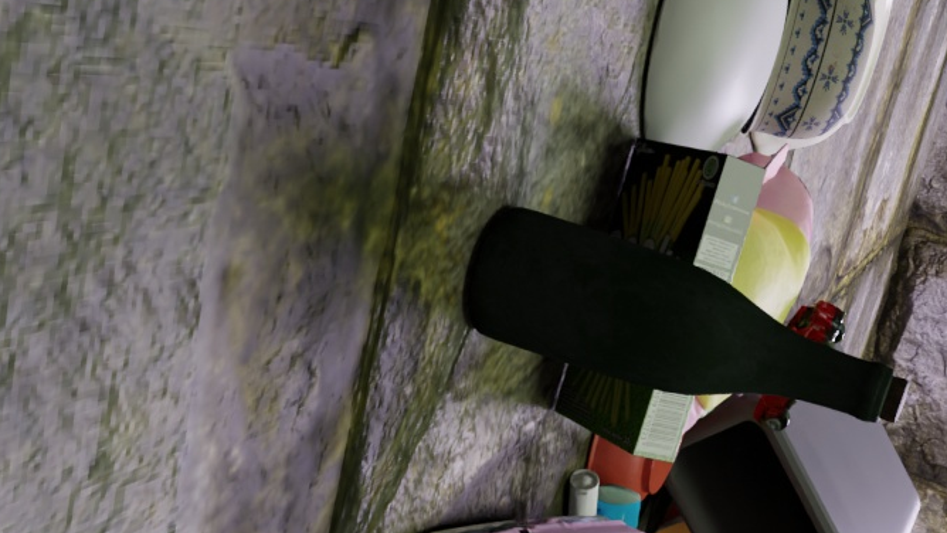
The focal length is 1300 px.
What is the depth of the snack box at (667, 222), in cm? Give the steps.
Endpoints: (700, 149), (612, 443)
Actual size ≈ 15.3 cm
Size in pixels = √((700 - 612)² + (443 - 149)²) = 307 px
Depth = focal length × actual size / size in pixels = 1300 × 15.3 / 307 = 64.8 cm
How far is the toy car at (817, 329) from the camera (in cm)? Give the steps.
Endpoints: (834, 303), (753, 419)
Actual size ≈ 8.9 cm
Size in pixels = √((834 - 753)² + (419 - 303)²) = 141 px
Depth = focal length × actual size / size in pixels = 1300 × 8.9 / 141 = 82.1 cm
